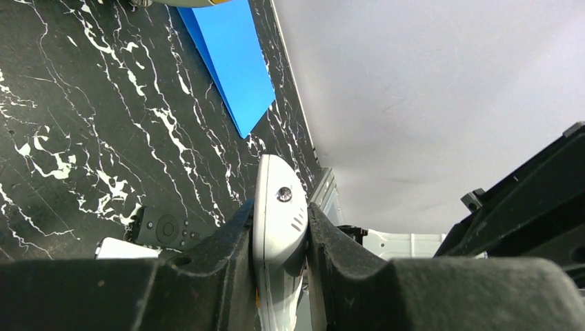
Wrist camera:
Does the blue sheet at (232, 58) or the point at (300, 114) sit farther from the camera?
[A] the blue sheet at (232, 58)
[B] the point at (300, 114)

B

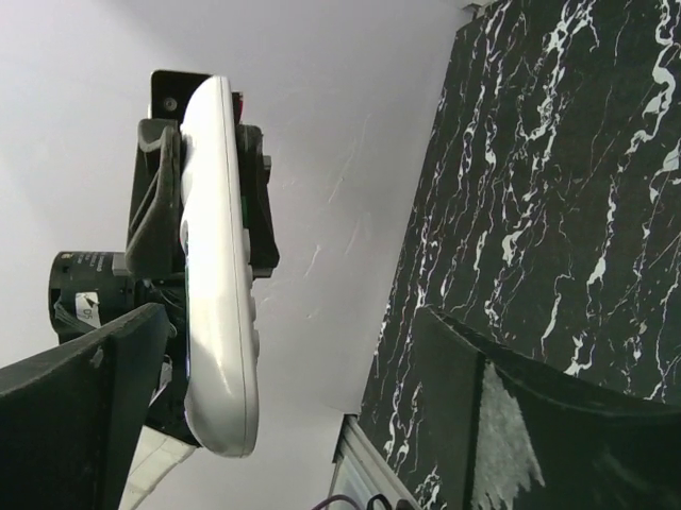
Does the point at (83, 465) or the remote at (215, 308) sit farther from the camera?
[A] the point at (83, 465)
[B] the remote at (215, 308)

B

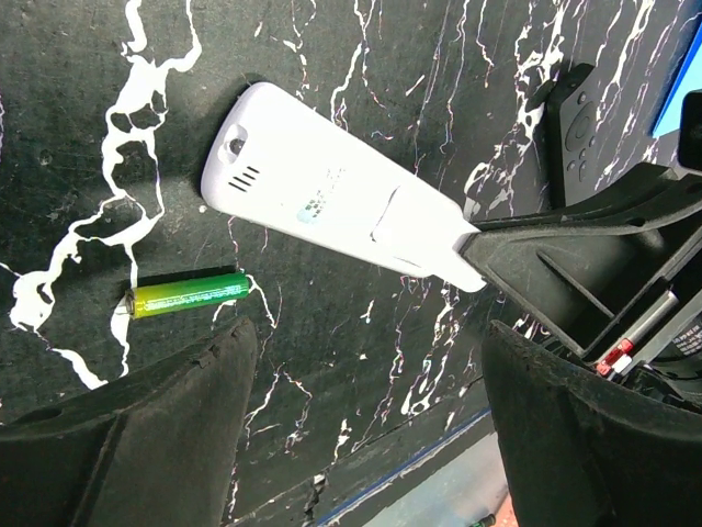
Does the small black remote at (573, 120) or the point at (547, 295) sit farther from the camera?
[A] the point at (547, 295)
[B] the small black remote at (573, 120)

B

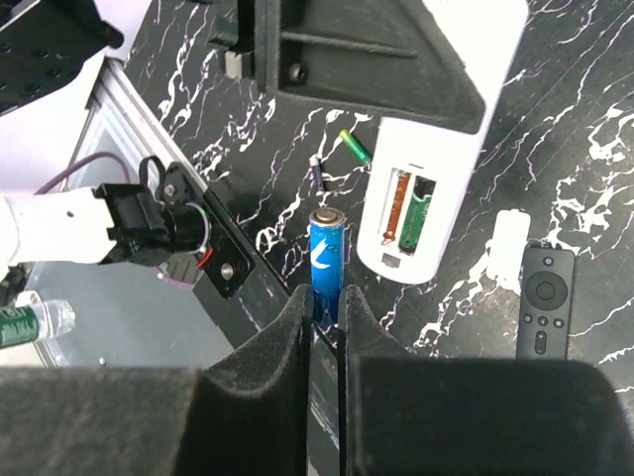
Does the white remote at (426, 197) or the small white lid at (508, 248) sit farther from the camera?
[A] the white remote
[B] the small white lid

B

